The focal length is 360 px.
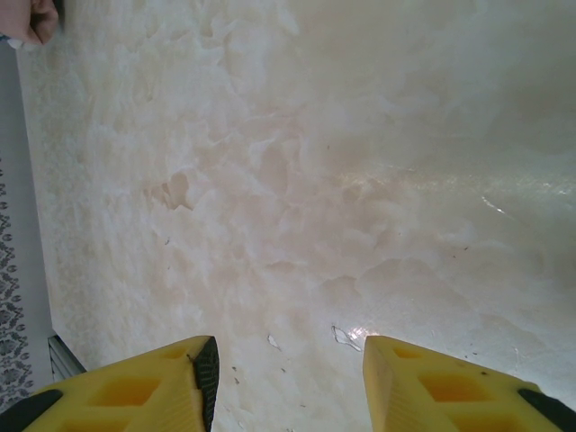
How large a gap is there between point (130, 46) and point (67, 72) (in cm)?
18.0

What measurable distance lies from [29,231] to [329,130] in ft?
2.39

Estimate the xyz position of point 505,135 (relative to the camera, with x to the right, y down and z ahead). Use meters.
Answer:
(0.067, -0.026, 0.108)

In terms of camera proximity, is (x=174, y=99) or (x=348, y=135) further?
(x=174, y=99)

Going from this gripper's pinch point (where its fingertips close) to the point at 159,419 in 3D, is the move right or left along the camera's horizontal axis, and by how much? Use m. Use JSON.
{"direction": "left", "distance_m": 0.022}

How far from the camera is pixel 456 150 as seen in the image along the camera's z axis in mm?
119

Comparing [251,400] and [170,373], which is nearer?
[170,373]

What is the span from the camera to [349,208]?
0.15 m

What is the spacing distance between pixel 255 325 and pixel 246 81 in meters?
0.14

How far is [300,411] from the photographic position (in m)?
0.19

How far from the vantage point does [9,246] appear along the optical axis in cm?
65.0

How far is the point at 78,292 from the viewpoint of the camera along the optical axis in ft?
1.62

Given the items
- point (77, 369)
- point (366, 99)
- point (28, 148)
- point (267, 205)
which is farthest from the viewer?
point (28, 148)

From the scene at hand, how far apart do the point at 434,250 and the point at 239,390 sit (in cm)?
16.7

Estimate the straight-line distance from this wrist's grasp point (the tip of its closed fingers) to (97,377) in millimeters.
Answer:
45

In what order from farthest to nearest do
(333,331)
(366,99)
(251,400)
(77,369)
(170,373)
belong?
(77,369) → (251,400) → (333,331) → (366,99) → (170,373)

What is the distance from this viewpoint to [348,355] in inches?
6.42

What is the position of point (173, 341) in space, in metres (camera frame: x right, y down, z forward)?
(-0.096, 0.102, 0.294)

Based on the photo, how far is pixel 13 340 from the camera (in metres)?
0.67

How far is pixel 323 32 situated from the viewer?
15.0 cm

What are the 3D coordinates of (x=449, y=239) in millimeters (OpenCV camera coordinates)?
(57, 7, 124)

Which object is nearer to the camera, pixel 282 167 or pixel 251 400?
pixel 282 167

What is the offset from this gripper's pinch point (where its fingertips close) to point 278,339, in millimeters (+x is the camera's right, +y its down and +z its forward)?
(-6, 32, 104)

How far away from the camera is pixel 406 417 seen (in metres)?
0.06

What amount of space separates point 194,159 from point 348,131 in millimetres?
123

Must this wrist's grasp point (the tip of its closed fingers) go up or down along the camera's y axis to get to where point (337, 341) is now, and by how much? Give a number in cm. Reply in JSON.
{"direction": "down", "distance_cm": 2.2}

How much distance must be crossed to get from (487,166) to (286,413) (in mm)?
168
